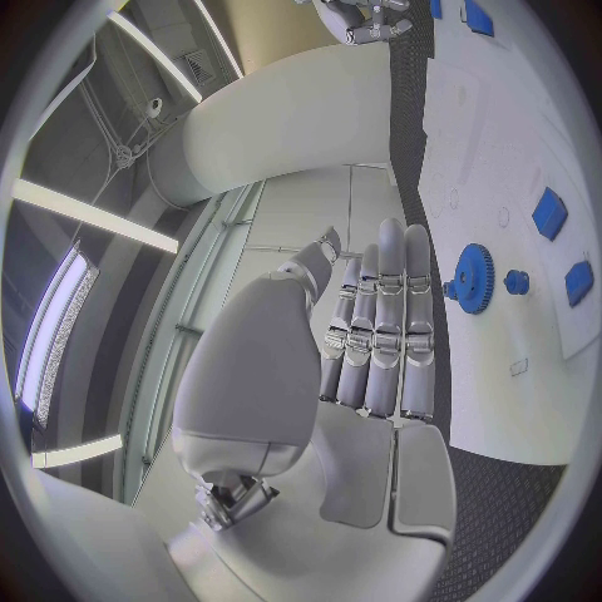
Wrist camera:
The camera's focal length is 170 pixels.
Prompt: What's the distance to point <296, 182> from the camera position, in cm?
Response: Around 149.5cm

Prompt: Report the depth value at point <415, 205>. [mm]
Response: Around 281mm

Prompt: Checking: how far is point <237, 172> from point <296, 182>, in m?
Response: Around 0.560m

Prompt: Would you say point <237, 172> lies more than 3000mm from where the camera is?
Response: Nope

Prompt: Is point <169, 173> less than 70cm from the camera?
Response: Nope

